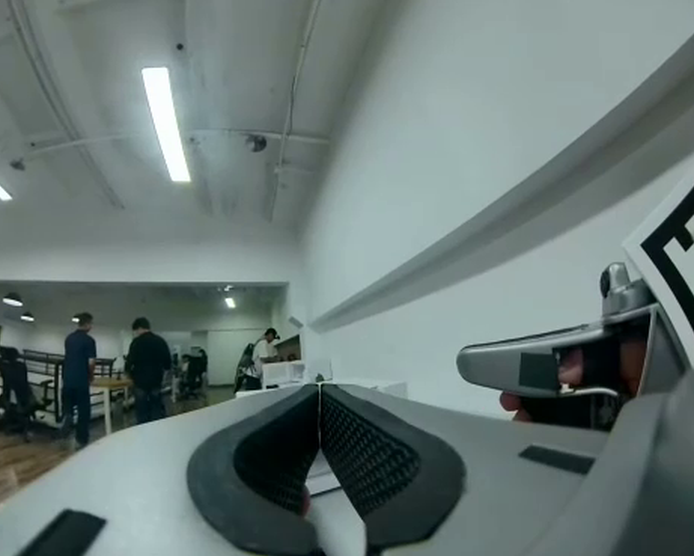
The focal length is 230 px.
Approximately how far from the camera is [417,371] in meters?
1.25

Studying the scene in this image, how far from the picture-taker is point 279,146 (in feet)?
6.98

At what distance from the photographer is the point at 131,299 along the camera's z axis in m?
4.10

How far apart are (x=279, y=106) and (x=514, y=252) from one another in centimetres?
222.1

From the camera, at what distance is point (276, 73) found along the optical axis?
57.61 inches

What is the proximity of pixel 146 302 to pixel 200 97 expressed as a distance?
5001mm

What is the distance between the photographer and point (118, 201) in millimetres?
2270

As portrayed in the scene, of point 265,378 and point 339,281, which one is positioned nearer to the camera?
point 339,281

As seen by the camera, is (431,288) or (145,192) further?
(145,192)

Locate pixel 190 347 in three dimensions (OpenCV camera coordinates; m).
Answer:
(-3.477, 1.600, 4.290)

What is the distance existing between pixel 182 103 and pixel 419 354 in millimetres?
2878

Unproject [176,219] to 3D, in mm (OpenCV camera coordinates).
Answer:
(-2480, -869, 2732)

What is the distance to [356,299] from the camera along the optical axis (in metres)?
1.76

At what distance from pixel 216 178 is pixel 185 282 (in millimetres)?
1426

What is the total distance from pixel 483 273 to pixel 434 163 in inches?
19.73

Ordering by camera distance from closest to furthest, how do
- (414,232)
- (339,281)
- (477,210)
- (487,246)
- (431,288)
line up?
(477,210), (487,246), (414,232), (431,288), (339,281)

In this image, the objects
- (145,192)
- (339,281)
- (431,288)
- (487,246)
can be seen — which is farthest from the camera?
(145,192)

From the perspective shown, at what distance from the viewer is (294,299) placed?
10.133ft

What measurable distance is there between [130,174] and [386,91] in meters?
3.11

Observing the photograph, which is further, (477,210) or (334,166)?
(334,166)

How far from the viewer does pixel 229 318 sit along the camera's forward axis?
4.74 meters

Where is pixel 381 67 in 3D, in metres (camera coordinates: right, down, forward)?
(0.261, -1.343, 1.141)

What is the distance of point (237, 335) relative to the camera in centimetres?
472.4
